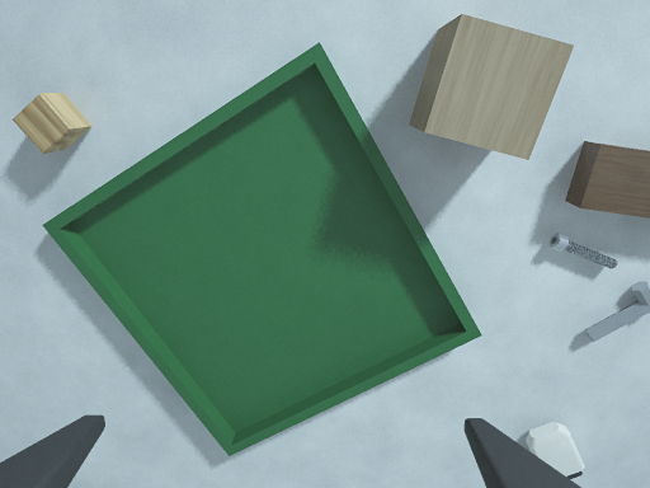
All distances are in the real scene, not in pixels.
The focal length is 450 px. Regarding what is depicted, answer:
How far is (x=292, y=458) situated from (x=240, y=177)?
20.0 cm

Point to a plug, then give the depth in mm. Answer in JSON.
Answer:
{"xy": [556, 449], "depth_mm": 295}

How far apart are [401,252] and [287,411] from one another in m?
0.130

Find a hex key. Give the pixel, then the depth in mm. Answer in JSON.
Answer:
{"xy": [622, 314], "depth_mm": 270}

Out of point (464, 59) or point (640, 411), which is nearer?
point (464, 59)

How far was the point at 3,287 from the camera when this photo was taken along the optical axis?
285 millimetres

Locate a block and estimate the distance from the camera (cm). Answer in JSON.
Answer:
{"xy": [489, 85], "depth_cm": 19.2}

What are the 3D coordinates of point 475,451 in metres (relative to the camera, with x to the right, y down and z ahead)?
(0.037, 0.051, 0.112)

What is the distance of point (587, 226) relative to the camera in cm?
26.0

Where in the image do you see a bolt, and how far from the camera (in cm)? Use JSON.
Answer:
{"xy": [580, 250], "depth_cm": 25.6}

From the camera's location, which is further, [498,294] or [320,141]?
[498,294]

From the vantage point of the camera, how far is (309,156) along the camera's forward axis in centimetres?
25.0

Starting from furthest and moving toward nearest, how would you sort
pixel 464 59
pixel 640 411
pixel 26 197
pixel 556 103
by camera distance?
pixel 640 411 > pixel 26 197 > pixel 556 103 > pixel 464 59

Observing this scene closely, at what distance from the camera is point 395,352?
286 millimetres

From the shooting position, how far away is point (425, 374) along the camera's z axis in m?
0.294

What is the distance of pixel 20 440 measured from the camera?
322 mm

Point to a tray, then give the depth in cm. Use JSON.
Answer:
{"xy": [268, 258], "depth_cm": 26.9}

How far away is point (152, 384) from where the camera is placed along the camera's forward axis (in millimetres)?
304

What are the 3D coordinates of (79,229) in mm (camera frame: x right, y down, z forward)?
(-145, -9, 267)

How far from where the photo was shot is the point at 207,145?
0.249m

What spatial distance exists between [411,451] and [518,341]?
10.7cm

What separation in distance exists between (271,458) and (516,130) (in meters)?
0.264
